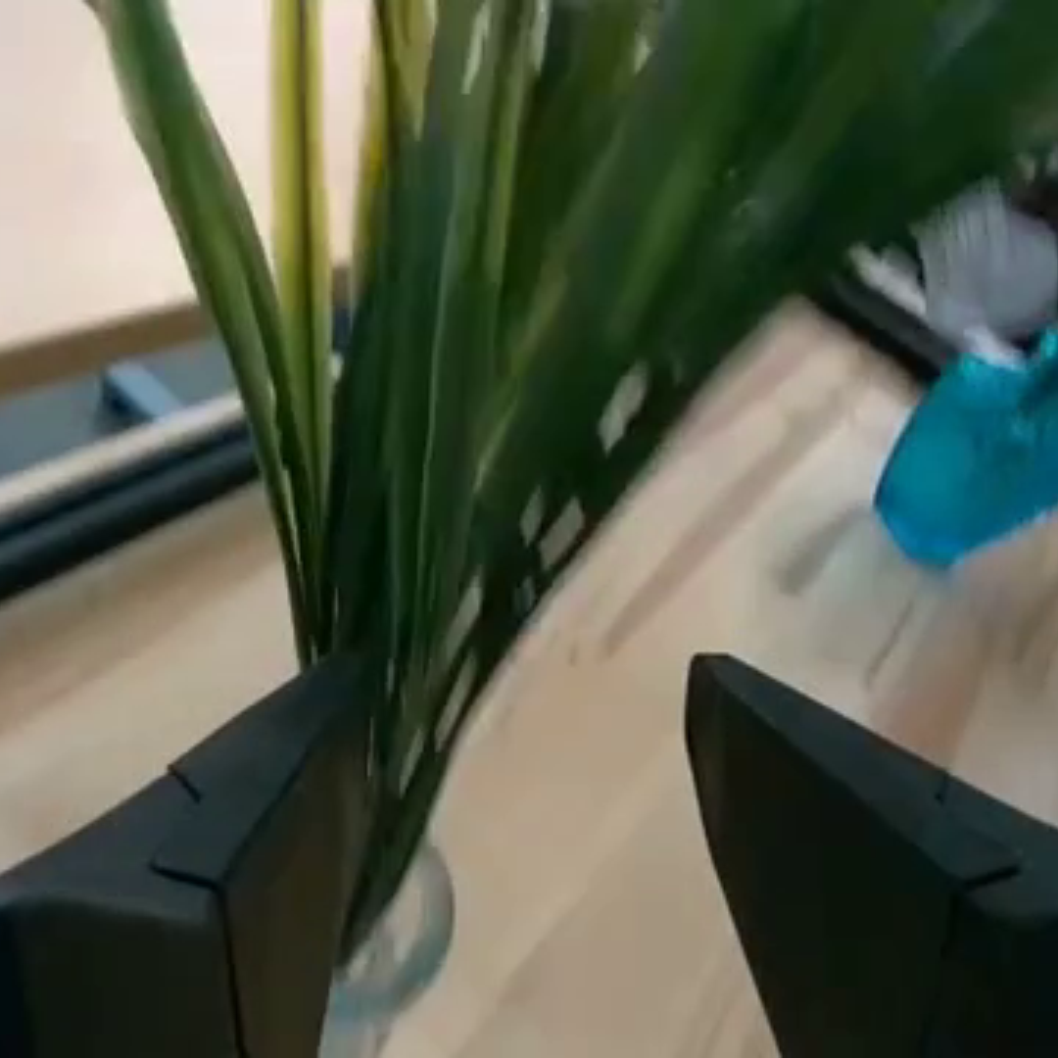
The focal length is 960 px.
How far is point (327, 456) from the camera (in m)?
0.111
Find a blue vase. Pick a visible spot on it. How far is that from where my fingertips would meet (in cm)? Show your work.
Where the fingertips would meet: at (541, 703), depth ≈ 11.0 cm
Blue vase: at (997, 454), depth ≈ 45.9 cm
Ahead = object depth − fingertip depth = 45.9 − 11.0 = 34.9 cm
Right of the fingertips ≈ 25.4 cm
Down from the fingertips ≈ -5.9 cm
Distance = √(ahead² + right² + down²) = √(34.9² + 25.4² + (-5.9)²) = 43.6 cm
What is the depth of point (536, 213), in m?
0.100
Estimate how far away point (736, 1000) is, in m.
0.290
